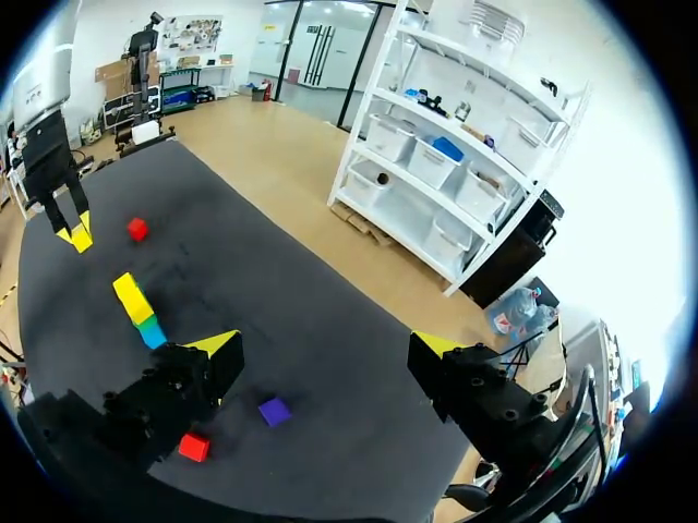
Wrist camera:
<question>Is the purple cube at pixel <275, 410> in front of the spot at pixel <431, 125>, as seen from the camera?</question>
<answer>yes</answer>
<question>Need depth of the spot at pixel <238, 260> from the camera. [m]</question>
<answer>It's roughly 0.385 meters from the lens.</answer>
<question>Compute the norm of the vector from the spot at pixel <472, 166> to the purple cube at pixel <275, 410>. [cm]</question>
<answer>That's roughly 161.2 centimeters.</answer>
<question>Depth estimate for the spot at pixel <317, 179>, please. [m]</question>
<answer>Depth: 1.971 meters.</answer>
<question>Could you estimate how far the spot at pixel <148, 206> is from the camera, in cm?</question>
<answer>The camera is 39.7 centimeters from the spot at pixel <148, 206>.</answer>
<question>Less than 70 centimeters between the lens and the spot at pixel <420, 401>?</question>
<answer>yes</answer>
